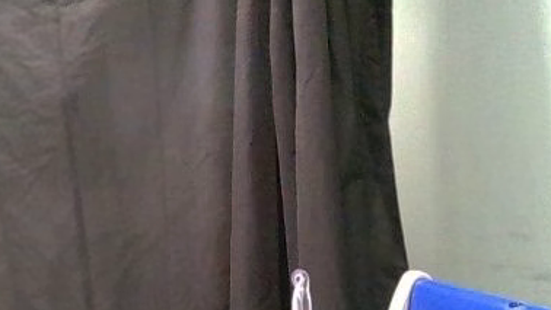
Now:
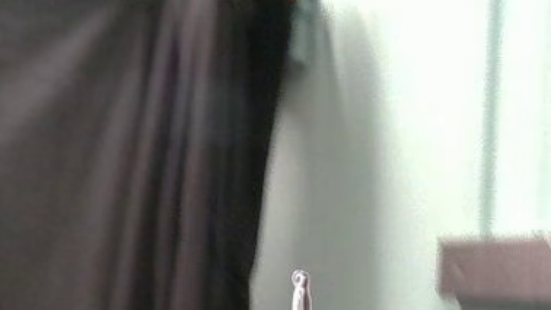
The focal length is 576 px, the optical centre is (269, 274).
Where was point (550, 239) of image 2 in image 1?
out of view
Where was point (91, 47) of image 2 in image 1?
out of view
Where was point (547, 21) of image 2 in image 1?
out of view
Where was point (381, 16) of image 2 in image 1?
out of view
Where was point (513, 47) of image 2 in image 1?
out of view
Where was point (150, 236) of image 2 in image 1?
[264, 80]
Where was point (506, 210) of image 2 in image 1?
out of view
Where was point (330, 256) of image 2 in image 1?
[480, 71]
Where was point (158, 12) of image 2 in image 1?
out of view
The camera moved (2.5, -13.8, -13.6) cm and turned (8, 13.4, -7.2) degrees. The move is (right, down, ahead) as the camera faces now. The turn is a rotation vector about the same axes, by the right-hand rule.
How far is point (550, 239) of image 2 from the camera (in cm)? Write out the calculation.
Same point in image 1: out of view, so can't triangulate
Estimated depth ≈ 70.7 cm
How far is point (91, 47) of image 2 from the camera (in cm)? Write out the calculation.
Same point in image 1: out of view, so can't triangulate
Estimated depth ≈ 129.0 cm
